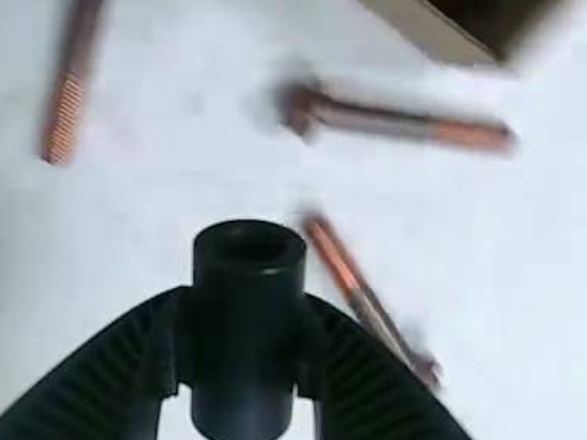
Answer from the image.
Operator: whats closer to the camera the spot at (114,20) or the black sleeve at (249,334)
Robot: The black sleeve at (249,334).
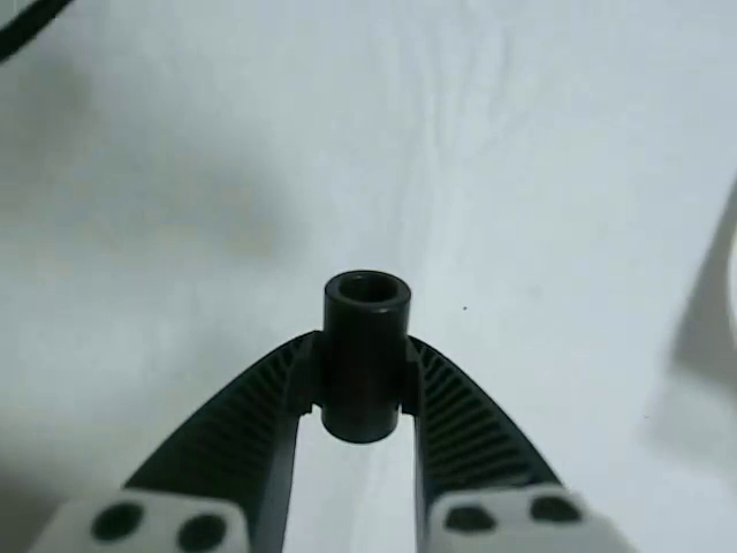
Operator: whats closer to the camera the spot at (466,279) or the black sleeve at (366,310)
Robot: The black sleeve at (366,310).
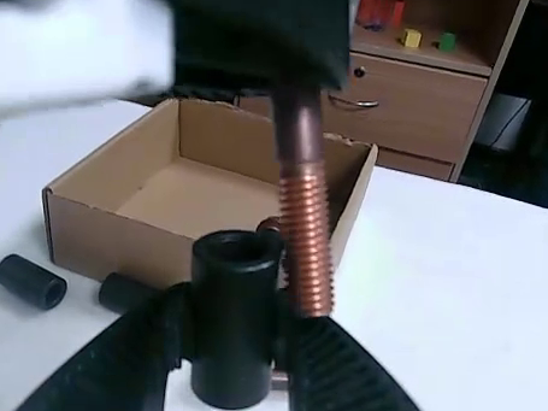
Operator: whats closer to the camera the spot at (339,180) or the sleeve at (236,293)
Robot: The sleeve at (236,293).
